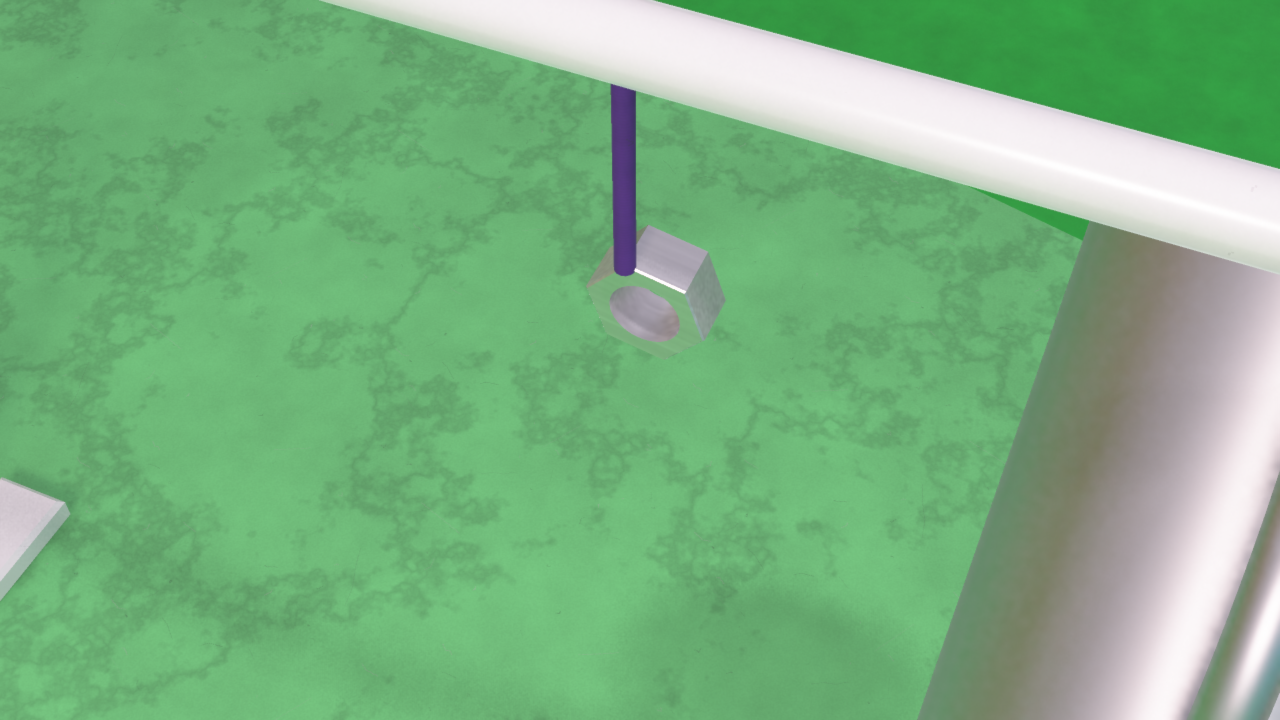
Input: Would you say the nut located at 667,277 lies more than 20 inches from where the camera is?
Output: no
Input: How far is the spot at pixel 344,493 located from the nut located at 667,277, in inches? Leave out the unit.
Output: 15.9
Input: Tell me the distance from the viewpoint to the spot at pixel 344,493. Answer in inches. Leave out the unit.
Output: 25.6
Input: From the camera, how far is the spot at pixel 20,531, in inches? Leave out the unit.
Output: 24.6
